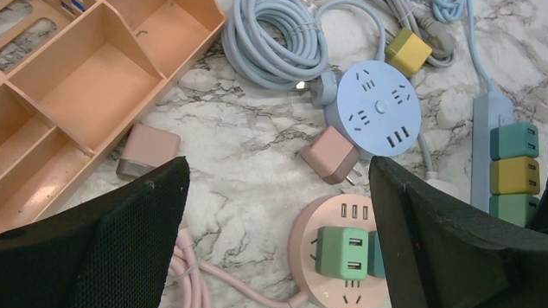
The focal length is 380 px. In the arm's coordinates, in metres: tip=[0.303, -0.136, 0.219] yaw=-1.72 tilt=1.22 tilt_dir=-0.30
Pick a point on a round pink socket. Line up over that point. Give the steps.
Round pink socket: pixel (341, 299)
Where the gripper would land: (197, 205)
Error right in the picture: about 0.127 m
Error up in the picture: about -0.081 m
Picture right, in the arm's axes = (cos(yaw), sin(yaw)) = (cos(-1.72), sin(-1.72)) = (-0.149, -0.989)
Picture up, in the arm's axes = (-sin(yaw), cos(yaw)) = (0.989, -0.149)
Move = error right * picture right + error up * picture up = 0.127 * (-0.149, -0.989) + (-0.081) * (0.989, -0.149) = (-0.099, -0.114) m
Target = tip + move = (0.303, -0.136) + (-0.099, -0.114) = (0.204, -0.250) m
Distance to move = sqrt((-0.099)^2 + (-0.114)^2) = 0.151 m
Lined up before the move (within 0.02 m)? 0.151 >= 0.02, so no
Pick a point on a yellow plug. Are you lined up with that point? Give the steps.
Yellow plug: pixel (406, 51)
Where the gripper would land: (197, 205)
Error right in the picture: about 0.220 m
Error up in the picture: about 0.179 m
Picture right, in the arm's axes = (cos(yaw), sin(yaw)) = (cos(-1.72), sin(-1.72)) = (-0.149, -0.989)
Picture up, in the arm's axes = (-sin(yaw), cos(yaw)) = (0.989, -0.149)
Move = error right * picture right + error up * picture up = 0.220 * (-0.149, -0.989) + 0.179 * (0.989, -0.149) = (0.144, -0.244) m
Target = tip + move = (0.303, -0.136) + (0.144, -0.244) = (0.447, -0.380) m
Distance to move = sqrt(0.144^2 + (-0.244)^2) = 0.283 m
Lined up (within 0.02 m)? 0.283 >= 0.02, so no
